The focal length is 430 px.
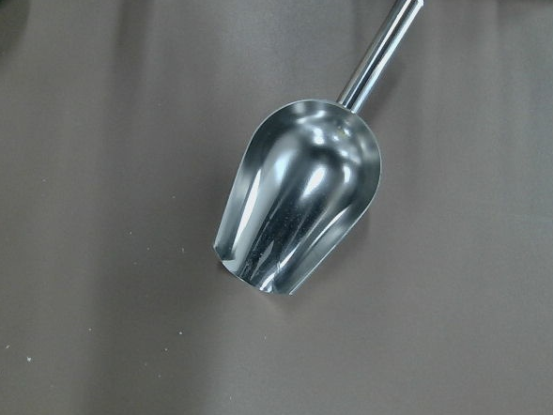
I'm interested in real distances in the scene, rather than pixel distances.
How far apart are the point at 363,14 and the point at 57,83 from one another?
10.15 inches

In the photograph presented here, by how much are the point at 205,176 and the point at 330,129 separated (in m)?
0.106

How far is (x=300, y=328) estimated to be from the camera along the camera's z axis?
13.03 inches

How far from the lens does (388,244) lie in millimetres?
338

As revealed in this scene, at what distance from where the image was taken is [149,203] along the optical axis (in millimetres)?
341

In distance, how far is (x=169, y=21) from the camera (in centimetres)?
35.8

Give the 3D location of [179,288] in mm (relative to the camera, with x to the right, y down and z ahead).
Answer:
(-75, 63, 334)

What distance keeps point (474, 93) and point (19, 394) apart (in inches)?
16.73

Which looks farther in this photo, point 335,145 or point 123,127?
point 123,127

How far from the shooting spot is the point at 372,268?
33.6cm

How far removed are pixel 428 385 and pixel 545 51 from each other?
28.2 cm

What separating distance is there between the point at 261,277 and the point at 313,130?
0.115m

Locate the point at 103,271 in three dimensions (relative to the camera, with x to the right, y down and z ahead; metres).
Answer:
(-0.134, 0.050, 0.335)

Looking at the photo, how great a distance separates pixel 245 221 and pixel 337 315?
101 mm

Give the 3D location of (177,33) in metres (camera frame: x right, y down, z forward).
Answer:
(-0.081, -0.144, 0.356)

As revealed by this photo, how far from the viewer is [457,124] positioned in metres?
0.348

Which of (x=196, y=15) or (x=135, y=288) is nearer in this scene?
(x=135, y=288)

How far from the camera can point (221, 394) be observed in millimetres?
325

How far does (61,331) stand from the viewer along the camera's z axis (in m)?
0.330

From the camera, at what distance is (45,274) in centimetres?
33.5
